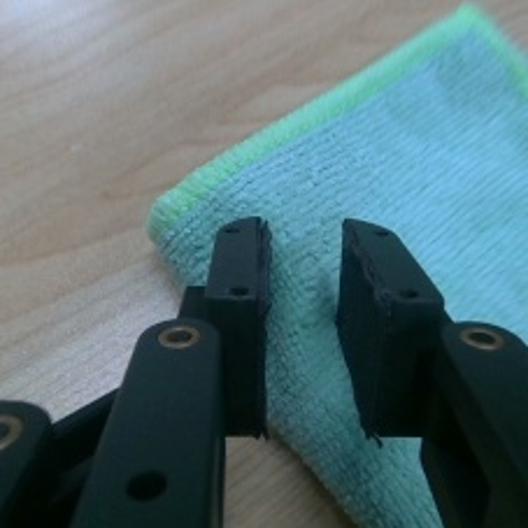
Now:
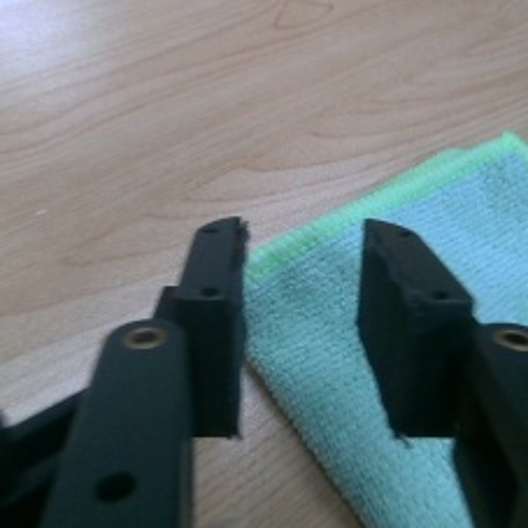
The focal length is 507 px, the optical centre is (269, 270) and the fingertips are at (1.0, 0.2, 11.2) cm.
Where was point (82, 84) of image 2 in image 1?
[103, 11]
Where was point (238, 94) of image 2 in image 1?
[271, 3]
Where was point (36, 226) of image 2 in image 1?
[72, 162]
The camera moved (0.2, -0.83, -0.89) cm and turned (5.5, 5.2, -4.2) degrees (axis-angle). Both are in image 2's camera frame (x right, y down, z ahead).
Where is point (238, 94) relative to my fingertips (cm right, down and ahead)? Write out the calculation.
In image 1: (271, 3)
Lens distortion: small
With the camera's turn undone = (271, 3) rotated by (-5.5, -5.2, 4.2) degrees = (243, 61)
Parallax in y = 61 − 94 = -33 px
Pixels from centre = 61 − 270 = -209 px
Depth = (focal length × move down − pixels from centre × move ahead) / parallax = (507 × (-0.83) − (-209) × (-0.89)) / (-33) = (-420.81 − 186.01) / (-33) = -606.82 / (-33) = 18.4 cm
Right of the camera = (x − centre x) × depth / focal length = (238 − 269) × 18.4 / 507 = -1.1 cm
Down from the camera = (y − centre y) × depth / focal length = (94 − 270) × 18.4 / 507 = -6.4 cm
Offset = (right, down, depth) − fingertips = (-1.1, -6.4, 18.4) − (1.0, 0.2, 11.2) = (-2.1, -6.6, 7.2) cm
Between the fingers? no
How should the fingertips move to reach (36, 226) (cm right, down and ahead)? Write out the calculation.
In image 1: (72, 162)
Lens distortion: small
With the camera's turn undone = (72, 162) rotated by (-5.5, -5.2, 4.2) degrees = (28, 193)
Parallax in y = 193 − 226 = -33 px
Pixels from centre = 193 − 270 = -77 px
Depth = (focal length × move down − pixels from centre × move ahead) / parallax = (507 × (-0.83) − (-77) × (-0.89)) / (-33) = (-420.81 − 68.53) / (-33) = -489.34 / (-33) = 14.8 cm
Right of the camera = (x − centre x) × depth / focal length = (36 − 269) × 14.8 / 507 = -6.8 cm
Down from the camera = (y − centre y) × depth / focal length = (226 − 270) × 14.8 / 507 = -1.3 cm
Offset = (right, down, depth) − fingertips = (-6.8, -1.3, 14.8) − (1.0, 0.2, 11.2) = (-7.8, -1.5, 3.6) cm
Between the fingers? no
